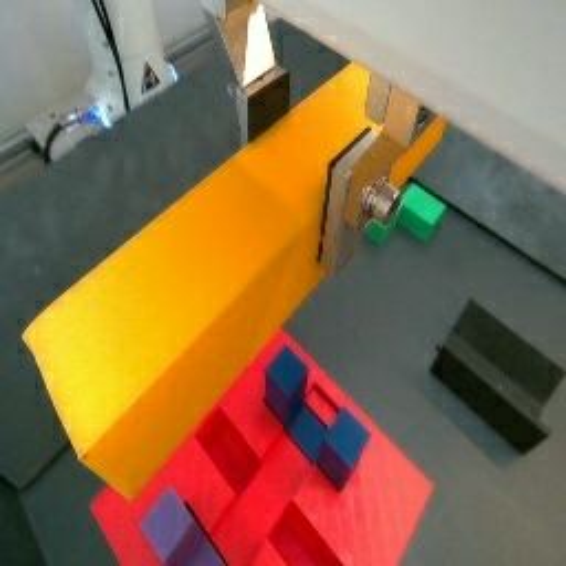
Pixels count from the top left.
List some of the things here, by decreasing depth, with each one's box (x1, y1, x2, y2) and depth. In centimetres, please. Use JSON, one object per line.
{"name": "green block", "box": [398, 184, 447, 243], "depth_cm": 53.0}
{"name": "black plastic block", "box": [431, 301, 564, 453], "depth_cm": 42.7}
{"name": "blue block", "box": [287, 405, 327, 462], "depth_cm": 36.1}
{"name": "red board", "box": [93, 332, 433, 566], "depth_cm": 33.2}
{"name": "blue block", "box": [265, 347, 307, 424], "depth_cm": 32.1}
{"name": "blue block", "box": [318, 409, 369, 489], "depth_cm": 29.2}
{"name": "purple block", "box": [142, 486, 210, 566], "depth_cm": 26.1}

